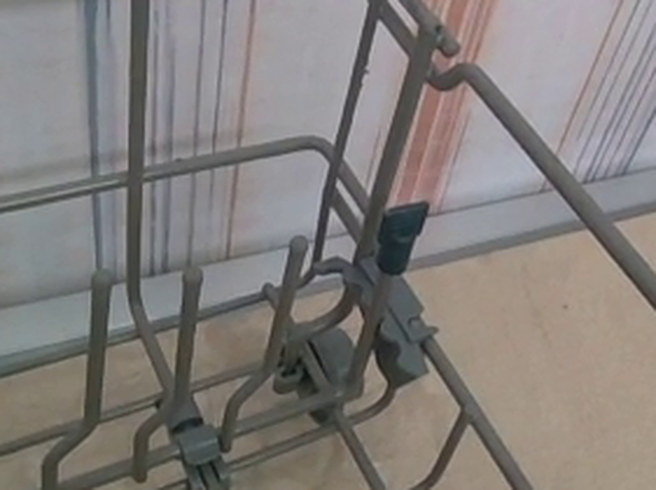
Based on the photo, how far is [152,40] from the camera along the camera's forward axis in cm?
30.7

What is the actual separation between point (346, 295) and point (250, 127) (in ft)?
0.319

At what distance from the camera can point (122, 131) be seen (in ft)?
1.081

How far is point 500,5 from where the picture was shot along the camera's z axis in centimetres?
35.9

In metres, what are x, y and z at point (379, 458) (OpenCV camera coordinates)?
(0.019, 0.075, 0.322)

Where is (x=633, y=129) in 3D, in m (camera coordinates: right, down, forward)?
(0.158, -0.059, 0.459)

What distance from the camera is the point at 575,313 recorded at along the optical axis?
0.384 metres

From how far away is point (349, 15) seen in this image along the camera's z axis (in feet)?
1.088

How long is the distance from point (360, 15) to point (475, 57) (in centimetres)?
6.4

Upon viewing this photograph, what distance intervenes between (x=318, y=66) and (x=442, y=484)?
160mm

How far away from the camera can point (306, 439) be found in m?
0.293

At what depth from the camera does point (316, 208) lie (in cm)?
40.1

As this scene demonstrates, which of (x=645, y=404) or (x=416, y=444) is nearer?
(x=416, y=444)

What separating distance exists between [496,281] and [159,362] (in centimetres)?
16.4

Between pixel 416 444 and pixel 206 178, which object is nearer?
pixel 416 444

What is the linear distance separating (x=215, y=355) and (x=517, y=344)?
123 mm

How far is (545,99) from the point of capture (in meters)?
0.413

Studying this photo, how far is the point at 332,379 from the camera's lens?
0.973 ft

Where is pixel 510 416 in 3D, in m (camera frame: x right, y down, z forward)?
(0.069, 0.065, 0.343)

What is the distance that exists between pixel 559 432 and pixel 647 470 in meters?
0.035
